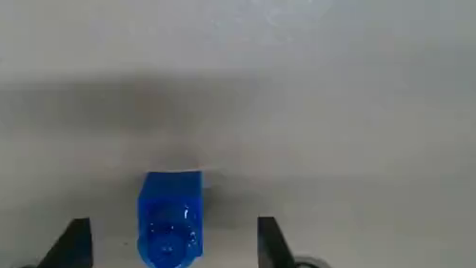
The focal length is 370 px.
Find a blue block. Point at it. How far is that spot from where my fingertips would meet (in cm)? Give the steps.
Where the fingertips would meet: at (177, 227), depth: about 15.6 cm
Blue block: at (169, 243), depth: about 15.2 cm
Ahead = object depth - fingertip depth = 15.2 - 15.6 = -0.4 cm
Right of the fingertips: about -0.3 cm
Down from the fingertips: about 0.6 cm
Distance = sqrt(ahead^2 + right^2 + down^2) = sqrt((-0.4)^2 + (-0.3)^2 + 0.6^2) = 0.8 cm
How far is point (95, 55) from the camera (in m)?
0.196
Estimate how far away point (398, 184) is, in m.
0.207
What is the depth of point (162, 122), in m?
0.201
